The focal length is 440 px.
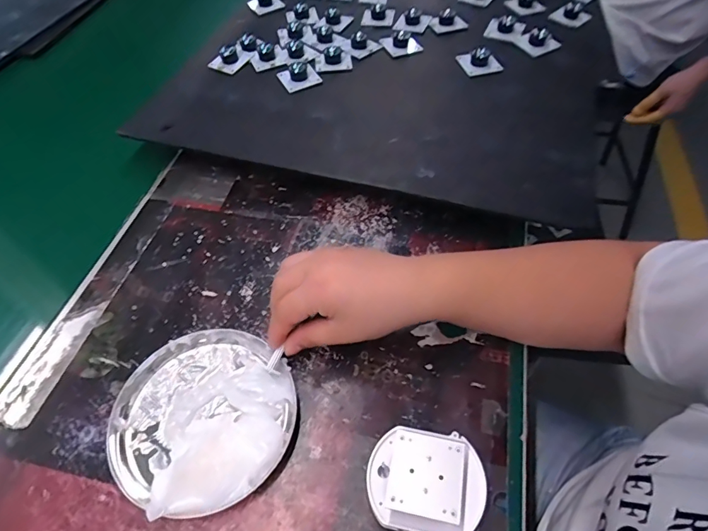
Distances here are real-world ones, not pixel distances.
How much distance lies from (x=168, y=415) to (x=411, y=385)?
181 millimetres

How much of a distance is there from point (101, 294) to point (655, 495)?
43.4 cm

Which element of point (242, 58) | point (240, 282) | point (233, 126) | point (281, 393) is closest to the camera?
point (281, 393)

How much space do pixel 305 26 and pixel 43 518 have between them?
59.5 cm

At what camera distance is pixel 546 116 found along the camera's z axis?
52.0cm

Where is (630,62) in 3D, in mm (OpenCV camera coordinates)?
(636, -466, 1002)

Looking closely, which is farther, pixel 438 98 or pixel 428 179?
pixel 438 98

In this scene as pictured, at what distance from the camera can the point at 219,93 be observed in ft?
1.628

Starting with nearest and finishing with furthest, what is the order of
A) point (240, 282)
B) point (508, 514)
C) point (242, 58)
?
point (508, 514) < point (240, 282) < point (242, 58)

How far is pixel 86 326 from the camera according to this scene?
369 millimetres

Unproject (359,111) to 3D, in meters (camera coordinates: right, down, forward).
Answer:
(0.006, -0.166, 0.468)

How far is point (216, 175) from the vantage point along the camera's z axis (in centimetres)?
47.8

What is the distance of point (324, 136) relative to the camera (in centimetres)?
45.2

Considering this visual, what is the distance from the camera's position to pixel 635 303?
30.3 centimetres

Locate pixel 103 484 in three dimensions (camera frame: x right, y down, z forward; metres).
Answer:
(-0.169, 0.148, 0.295)

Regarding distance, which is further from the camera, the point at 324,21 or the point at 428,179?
the point at 324,21

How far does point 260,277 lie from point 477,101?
12.05 inches

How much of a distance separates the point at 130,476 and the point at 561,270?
335mm

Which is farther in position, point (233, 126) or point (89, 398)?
point (233, 126)

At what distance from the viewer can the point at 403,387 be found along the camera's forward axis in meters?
0.330

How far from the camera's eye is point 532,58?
1.809 ft

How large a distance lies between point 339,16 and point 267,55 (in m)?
0.119

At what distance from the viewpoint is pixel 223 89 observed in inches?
19.82
